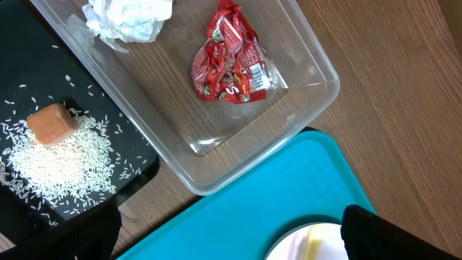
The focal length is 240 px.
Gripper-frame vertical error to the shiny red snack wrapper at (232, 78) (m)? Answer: 0.003m up
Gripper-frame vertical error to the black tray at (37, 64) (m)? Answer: 0.022m up
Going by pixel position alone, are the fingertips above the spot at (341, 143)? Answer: no
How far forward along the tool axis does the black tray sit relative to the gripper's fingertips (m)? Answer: 0.207m
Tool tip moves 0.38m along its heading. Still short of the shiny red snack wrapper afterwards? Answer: no
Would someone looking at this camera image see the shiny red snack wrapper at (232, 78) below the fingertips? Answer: no
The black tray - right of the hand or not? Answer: no
